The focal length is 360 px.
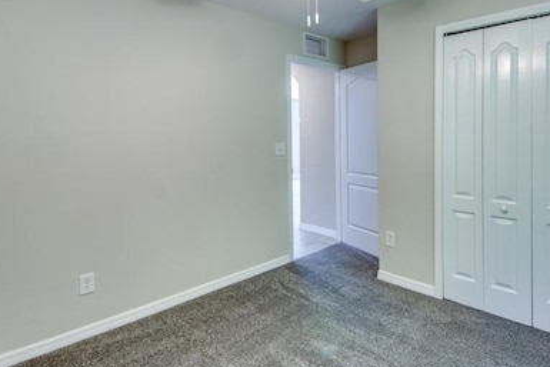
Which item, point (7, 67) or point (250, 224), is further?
point (250, 224)

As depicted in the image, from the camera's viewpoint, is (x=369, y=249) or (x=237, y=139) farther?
(x=369, y=249)

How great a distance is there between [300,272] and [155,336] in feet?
4.37

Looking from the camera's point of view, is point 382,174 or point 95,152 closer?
point 95,152

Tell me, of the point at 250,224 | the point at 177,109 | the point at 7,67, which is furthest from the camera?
the point at 250,224

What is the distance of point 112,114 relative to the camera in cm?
253

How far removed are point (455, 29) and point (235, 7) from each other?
1.79 meters

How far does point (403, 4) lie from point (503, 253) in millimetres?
1993

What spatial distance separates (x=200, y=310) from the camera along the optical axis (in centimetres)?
285

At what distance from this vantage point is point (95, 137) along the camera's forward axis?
249cm

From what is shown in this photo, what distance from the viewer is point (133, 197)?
2.69m

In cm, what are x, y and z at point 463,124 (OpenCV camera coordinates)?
(136, -42, 241)

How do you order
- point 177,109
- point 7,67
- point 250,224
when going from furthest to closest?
point 250,224 → point 177,109 → point 7,67

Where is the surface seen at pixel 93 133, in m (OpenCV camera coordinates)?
(-1.14, -0.34, 2.48)

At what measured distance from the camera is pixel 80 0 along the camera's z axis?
232cm

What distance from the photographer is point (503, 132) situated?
7.28ft

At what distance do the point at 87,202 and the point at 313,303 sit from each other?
5.58ft

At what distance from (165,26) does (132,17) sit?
0.23 meters

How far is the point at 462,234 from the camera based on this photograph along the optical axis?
2.55 metres

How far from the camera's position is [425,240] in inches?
110

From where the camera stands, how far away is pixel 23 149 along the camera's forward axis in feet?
7.42

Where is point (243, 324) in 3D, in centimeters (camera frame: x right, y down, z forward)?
(-18, 93, 261)

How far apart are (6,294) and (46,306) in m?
0.22
